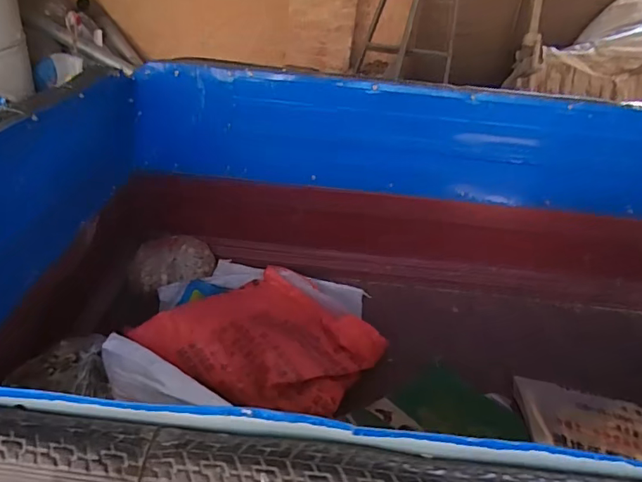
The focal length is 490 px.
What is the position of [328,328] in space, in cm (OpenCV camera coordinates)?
(1.7, 21.5, 119.8)

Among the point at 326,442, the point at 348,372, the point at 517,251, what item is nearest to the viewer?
the point at 326,442

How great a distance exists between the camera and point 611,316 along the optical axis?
4.714ft

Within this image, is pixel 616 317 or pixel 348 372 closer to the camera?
pixel 348 372

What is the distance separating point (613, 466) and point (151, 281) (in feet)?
3.75

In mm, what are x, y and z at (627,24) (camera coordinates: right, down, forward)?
(1276, -906, 2141)

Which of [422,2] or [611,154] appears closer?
[611,154]

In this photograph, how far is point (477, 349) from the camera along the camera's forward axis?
1442 mm

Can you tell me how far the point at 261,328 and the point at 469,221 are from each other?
0.87 m

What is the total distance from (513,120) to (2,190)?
1168mm

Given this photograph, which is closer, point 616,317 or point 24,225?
point 24,225

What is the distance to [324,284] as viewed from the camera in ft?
4.55

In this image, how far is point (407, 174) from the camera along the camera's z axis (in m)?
1.38

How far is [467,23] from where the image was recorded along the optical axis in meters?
2.46

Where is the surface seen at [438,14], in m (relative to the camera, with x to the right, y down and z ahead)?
(0.527, -1.020, 2.241)

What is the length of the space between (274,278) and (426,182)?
50.3cm

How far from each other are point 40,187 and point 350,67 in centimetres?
198.8

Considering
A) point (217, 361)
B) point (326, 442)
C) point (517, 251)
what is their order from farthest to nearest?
point (517, 251) > point (217, 361) > point (326, 442)

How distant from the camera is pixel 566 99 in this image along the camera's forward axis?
1262 mm

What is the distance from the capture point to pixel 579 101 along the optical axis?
126.6 centimetres

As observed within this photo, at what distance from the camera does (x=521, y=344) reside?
142.5cm

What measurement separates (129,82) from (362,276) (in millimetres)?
859

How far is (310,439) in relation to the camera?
0.32 metres
